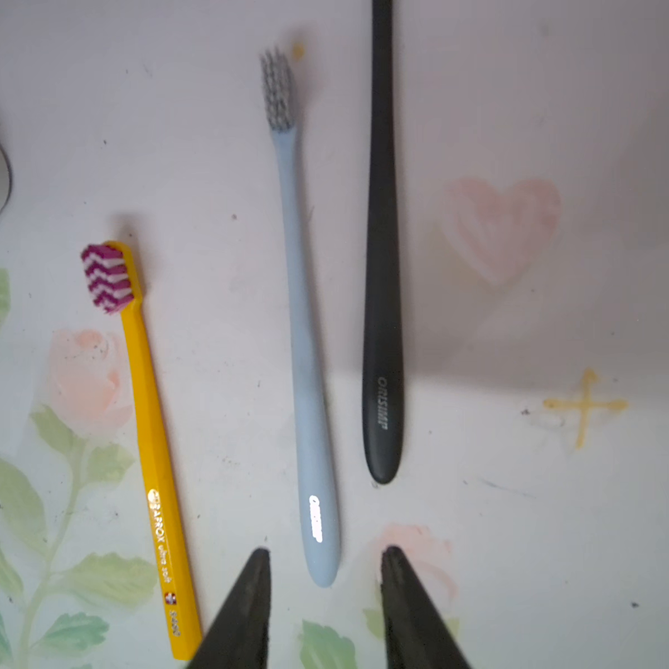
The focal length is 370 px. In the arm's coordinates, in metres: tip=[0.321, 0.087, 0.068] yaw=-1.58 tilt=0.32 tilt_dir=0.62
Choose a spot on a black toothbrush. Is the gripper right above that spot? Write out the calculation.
Black toothbrush: at (384, 368)
Where the gripper would land: (355, 452)
Offset right in the picture ≈ 0.011 m
Offset up in the picture ≈ 0.035 m
Picture right, in the arm's axes = (cos(yaw), sin(yaw)) = (cos(-1.58), sin(-1.58)) = (-0.009, -1.000)
Picture up, in the arm's axes = (-sin(yaw), cos(yaw)) = (1.000, -0.009)
Move = offset right * picture right + offset up * picture up = 0.011 * (-0.009, -1.000) + 0.035 * (1.000, -0.009) = (0.035, -0.011) m
New position = tip + move = (0.321, 0.087) + (0.035, -0.011) = (0.356, 0.076) m
Distance to move = sqrt(0.035^2 + (-0.011)^2) = 0.037 m
Lined up (within 0.02 m)? 0.037 >= 0.02, so no
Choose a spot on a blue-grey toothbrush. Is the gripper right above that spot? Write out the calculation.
Blue-grey toothbrush: at (318, 503)
Where the gripper would land: (355, 452)
Offset right in the picture ≈ -0.015 m
Offset up in the picture ≈ -0.020 m
Picture right, in the arm's axes = (cos(yaw), sin(yaw)) = (cos(-1.58), sin(-1.58)) = (-0.009, -1.000)
Picture up, in the arm's axes = (-sin(yaw), cos(yaw)) = (1.000, -0.009)
Move = offset right * picture right + offset up * picture up = -0.015 * (-0.009, -1.000) + (-0.020) * (1.000, -0.009) = (-0.020, 0.015) m
New position = tip + move = (0.321, 0.087) + (-0.020, 0.015) = (0.301, 0.102) m
Distance to move = sqrt((-0.020)^2 + 0.015^2) = 0.025 m
Lined up (within 0.02 m)? 0.025 >= 0.02, so no
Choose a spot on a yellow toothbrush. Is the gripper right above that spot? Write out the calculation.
Yellow toothbrush: at (106, 258)
Where the gripper would land: (355, 452)
Offset right in the picture ≈ -0.090 m
Offset up in the picture ≈ 0.071 m
Picture right, in the arm's axes = (cos(yaw), sin(yaw)) = (cos(-1.58), sin(-1.58)) = (-0.009, -1.000)
Picture up, in the arm's axes = (-sin(yaw), cos(yaw)) = (1.000, -0.009)
Move = offset right * picture right + offset up * picture up = -0.090 * (-0.009, -1.000) + 0.071 * (1.000, -0.009) = (0.072, 0.089) m
New position = tip + move = (0.321, 0.087) + (0.072, 0.089) = (0.393, 0.176) m
Distance to move = sqrt(0.072^2 + 0.089^2) = 0.114 m
Lined up (within 0.02 m)? 0.114 >= 0.02, so no
